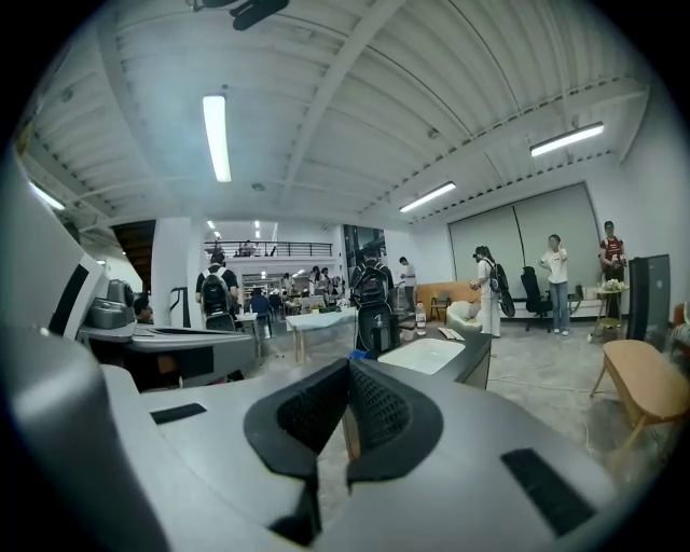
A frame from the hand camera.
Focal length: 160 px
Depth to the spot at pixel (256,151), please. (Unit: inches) 67.6 in
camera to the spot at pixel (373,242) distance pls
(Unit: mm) 5957 mm
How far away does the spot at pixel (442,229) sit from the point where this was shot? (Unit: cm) 426.7 cm
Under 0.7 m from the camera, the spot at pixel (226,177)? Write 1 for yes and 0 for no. 0
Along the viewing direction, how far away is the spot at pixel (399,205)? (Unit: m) 3.754 m
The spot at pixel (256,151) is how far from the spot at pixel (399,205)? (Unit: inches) 128.4 in
